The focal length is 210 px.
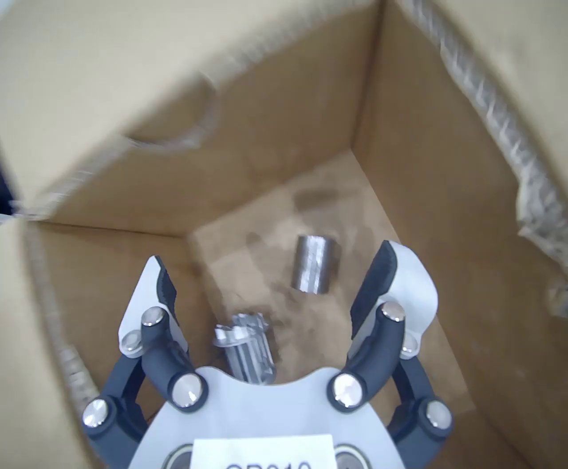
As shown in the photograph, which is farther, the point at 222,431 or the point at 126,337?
the point at 126,337

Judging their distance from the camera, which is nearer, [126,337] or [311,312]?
[126,337]

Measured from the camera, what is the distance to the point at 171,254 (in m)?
0.242

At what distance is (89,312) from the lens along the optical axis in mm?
146

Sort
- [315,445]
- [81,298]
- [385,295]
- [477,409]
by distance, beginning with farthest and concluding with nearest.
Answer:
[477,409]
[81,298]
[385,295]
[315,445]

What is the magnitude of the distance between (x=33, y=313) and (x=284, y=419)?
155 millimetres

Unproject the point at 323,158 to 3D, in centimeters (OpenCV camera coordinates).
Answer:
(5.3, -8.4, 23.0)

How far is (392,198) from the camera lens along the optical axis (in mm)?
194

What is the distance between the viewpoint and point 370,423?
0.062 m

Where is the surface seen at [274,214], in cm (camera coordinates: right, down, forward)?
(0.0, -2.5, 25.2)

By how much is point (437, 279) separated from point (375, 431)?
0.165 meters

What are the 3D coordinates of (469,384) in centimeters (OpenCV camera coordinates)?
(19.2, 14.2, 19.6)

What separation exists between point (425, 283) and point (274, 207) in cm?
18.8

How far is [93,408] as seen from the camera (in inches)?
2.75

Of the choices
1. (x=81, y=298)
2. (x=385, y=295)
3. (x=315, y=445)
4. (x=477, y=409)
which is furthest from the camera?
(x=477, y=409)

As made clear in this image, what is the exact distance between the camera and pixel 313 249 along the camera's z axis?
0.198 metres

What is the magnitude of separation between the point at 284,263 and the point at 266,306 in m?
0.055

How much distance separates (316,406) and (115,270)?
7.18 inches

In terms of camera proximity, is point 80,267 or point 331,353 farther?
point 331,353

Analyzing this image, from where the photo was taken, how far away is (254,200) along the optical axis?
256mm

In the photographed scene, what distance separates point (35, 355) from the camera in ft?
0.385

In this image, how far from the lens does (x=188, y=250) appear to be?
0.886 feet

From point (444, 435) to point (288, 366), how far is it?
0.671 feet
